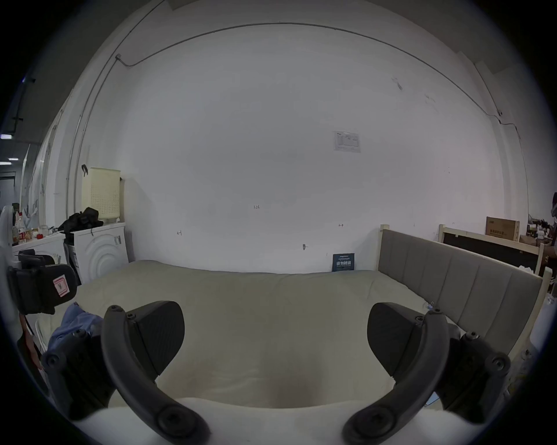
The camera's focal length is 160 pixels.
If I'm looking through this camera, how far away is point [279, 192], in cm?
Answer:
112.3 centimetres or so.
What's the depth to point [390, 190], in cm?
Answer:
About 111.1 centimetres from the camera.
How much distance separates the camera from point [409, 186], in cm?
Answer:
Point [409, 186] sits about 110.4 centimetres away.
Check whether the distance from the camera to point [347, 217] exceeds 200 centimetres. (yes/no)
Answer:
No
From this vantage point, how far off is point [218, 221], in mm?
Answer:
Its depth is about 1141 millimetres.
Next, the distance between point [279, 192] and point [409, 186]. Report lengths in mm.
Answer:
~1123 millimetres
